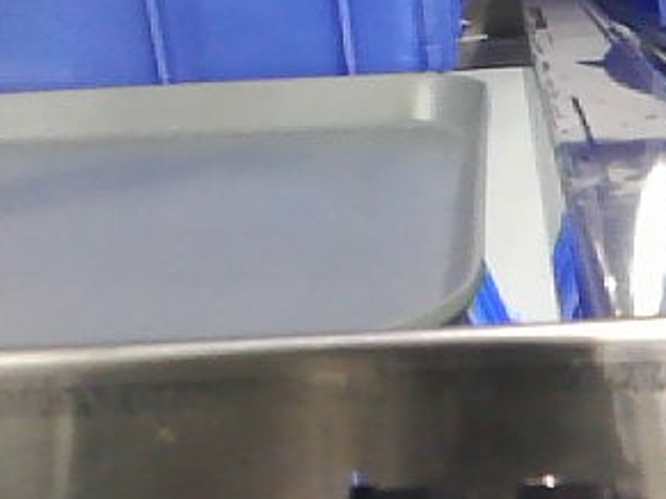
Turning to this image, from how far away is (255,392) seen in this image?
0.178 m

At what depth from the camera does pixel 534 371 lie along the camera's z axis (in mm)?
170

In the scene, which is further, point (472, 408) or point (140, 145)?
point (140, 145)

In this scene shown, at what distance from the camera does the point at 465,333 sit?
170 millimetres

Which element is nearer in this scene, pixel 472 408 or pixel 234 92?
pixel 472 408

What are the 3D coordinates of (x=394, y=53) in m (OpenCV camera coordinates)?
(0.023, -0.072, 0.417)

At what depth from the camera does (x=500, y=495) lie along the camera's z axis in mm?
173

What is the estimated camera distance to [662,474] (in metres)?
0.171

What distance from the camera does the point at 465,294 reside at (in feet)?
0.815

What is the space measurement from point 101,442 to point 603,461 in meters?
0.078

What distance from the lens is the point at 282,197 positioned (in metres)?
0.317

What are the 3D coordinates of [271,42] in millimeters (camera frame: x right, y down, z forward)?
(-22, -75, 418)

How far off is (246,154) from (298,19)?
0.073m

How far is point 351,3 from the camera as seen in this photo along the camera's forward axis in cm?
41.1

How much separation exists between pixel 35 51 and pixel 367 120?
0.411 feet

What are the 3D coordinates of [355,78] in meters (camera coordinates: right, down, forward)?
(0.008, -0.060, 0.399)

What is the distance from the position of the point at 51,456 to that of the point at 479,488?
0.068 meters

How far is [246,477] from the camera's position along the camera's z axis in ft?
0.594

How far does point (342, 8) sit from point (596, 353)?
0.265 meters

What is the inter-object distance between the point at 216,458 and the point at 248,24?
26.1 cm
